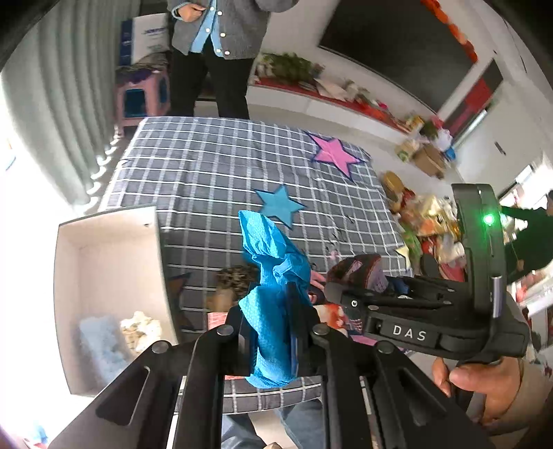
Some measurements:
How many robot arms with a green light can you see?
There is one robot arm with a green light.
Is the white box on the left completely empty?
No, it has things inside.
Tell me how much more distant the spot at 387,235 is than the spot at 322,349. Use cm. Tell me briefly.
48.1cm, approximately.
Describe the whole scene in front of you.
A black gripper is holding a crumpled bright blue cloth above a surface covered with a dark checked cloth, with a white open box to the left. Another black robot arm is on the right with a person's hand next to it, and someone in dark trousers stands at the far side. The background is cluttered with colourful items, and a large dark screen is on the wall.
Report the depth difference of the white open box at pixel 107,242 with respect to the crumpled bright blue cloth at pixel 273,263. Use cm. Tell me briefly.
That's about 19.9cm.
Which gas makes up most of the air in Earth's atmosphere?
Nitrogen
